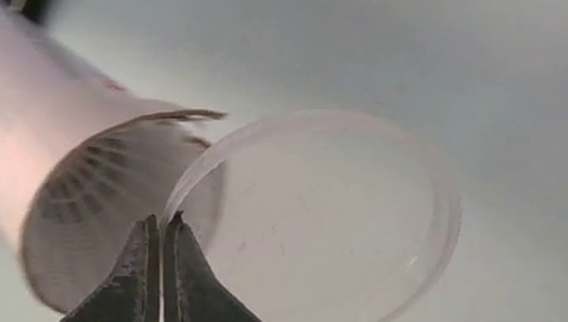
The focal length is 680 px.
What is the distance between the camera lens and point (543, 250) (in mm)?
345

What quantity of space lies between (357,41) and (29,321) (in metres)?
0.286

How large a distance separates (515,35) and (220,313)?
0.331 meters

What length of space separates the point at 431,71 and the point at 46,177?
0.272m

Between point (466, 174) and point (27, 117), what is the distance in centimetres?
24.5

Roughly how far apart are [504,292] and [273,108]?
17.1 centimetres

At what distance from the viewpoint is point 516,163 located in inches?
14.27

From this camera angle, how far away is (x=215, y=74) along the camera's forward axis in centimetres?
45.7

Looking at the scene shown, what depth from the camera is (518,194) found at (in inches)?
14.05

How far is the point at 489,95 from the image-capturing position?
1.245 ft

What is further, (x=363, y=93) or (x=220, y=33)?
(x=220, y=33)

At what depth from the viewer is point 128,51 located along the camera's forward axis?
0.496 metres

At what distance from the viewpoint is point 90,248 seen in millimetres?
206

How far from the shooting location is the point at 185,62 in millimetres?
471

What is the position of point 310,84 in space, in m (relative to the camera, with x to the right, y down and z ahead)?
(0.014, -0.047, 0.427)

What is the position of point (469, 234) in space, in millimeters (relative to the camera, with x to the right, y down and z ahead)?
(90, 37, 360)

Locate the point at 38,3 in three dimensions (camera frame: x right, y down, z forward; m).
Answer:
(-0.205, -0.132, 0.543)

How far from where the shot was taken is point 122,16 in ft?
1.678

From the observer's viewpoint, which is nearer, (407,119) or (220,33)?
(407,119)

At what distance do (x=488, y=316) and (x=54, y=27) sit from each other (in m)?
0.391
